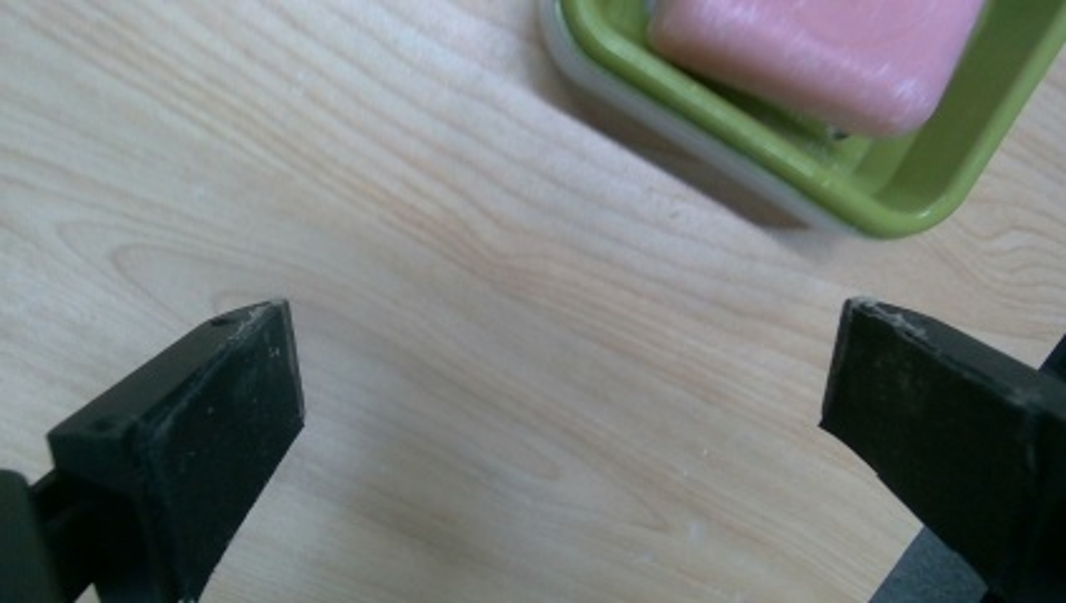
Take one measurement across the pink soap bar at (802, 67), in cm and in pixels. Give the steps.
Actual size ≈ 6.6 cm
Edges: (682, 67), (954, 67)
Apparent size = 954 − 682 = 272 px
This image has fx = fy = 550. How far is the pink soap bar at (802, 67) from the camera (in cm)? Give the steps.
Depth = focal length × actual size ÷ apparent size = 550 × 6.6 ÷ 272 = 13.3 cm
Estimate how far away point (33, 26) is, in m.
0.144
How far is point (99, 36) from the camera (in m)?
0.147
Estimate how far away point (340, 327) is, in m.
0.173
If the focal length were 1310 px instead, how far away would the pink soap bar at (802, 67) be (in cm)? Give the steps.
Depth = focal length × actual size ÷ apparent size = 1310 × 6.6 ÷ 272 = 31.8 cm
